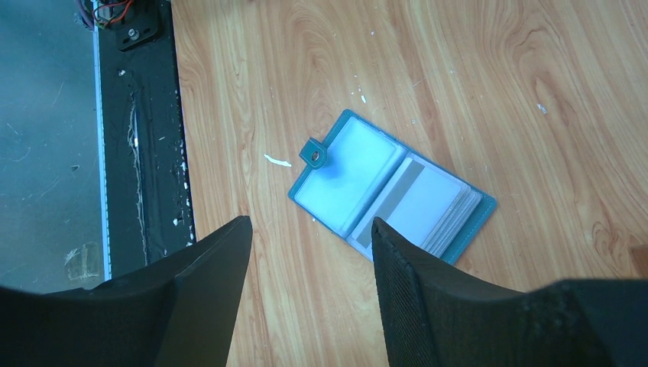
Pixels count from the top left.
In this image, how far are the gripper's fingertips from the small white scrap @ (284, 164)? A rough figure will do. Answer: 20 cm.
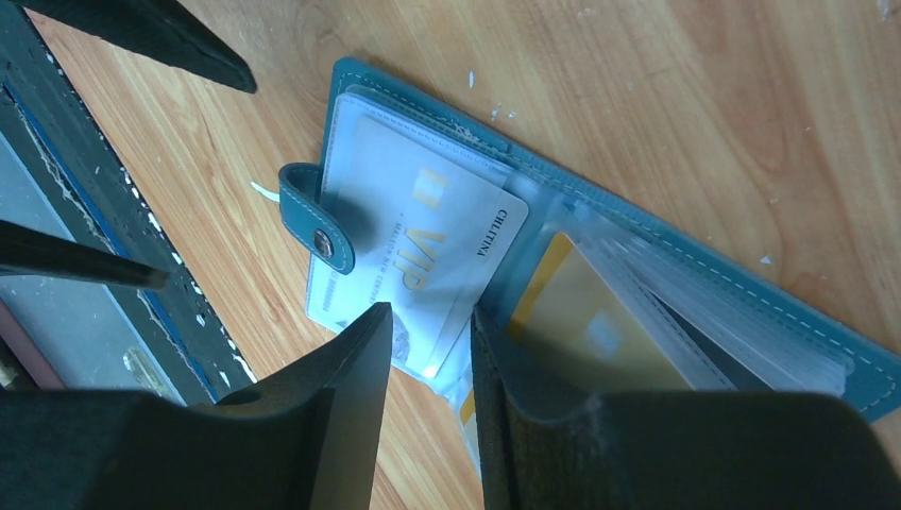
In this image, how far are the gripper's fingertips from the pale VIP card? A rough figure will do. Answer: 3 cm.
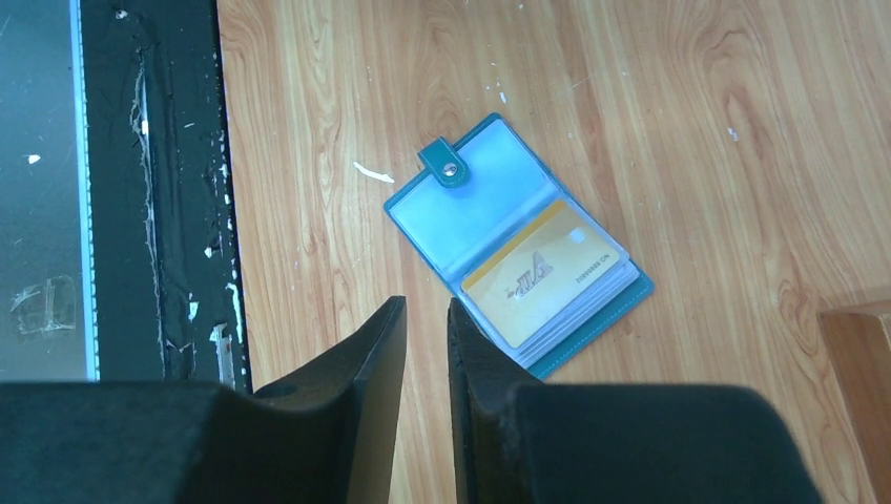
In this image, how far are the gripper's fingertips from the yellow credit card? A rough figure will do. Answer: 15 cm.
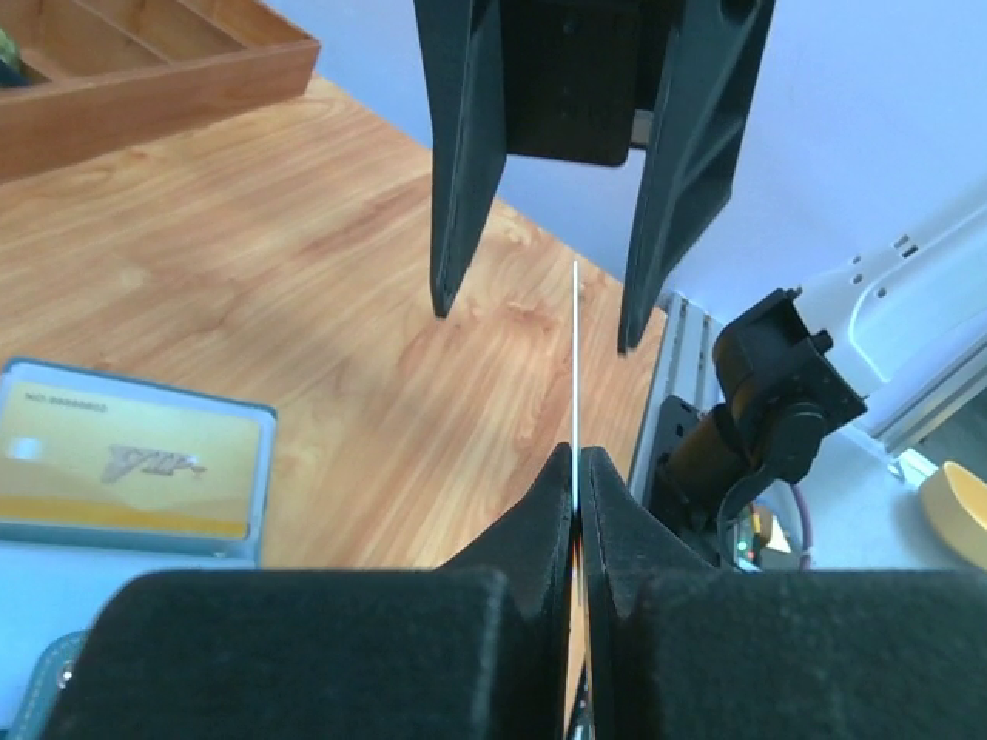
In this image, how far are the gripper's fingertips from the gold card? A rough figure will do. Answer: 20 cm.
